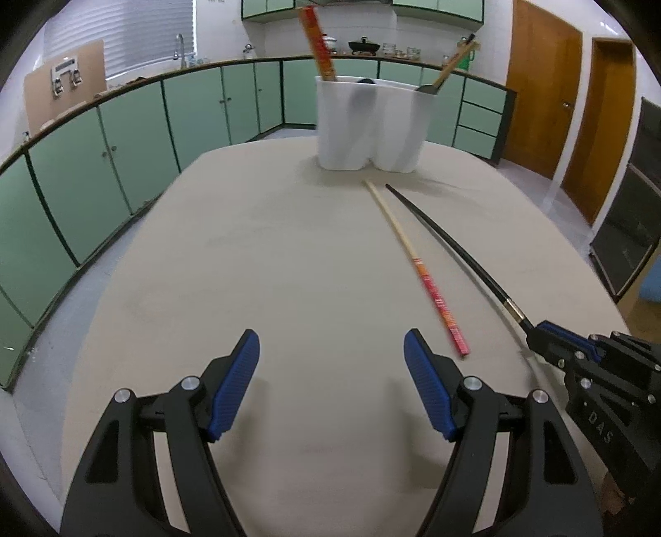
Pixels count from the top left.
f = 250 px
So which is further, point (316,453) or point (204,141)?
Point (204,141)
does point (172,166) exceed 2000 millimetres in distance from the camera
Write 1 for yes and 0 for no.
0
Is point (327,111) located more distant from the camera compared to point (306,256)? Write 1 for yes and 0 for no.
1
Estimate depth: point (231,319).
155 millimetres
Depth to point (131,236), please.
1017 millimetres
